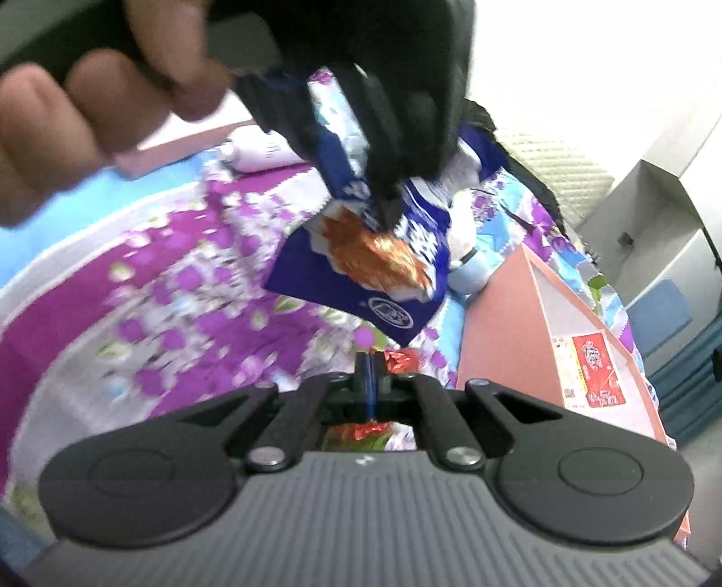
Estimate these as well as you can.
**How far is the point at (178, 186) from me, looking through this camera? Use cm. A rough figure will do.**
29 cm

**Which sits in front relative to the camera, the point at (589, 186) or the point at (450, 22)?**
the point at (450, 22)

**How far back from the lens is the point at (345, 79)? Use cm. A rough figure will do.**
12 cm

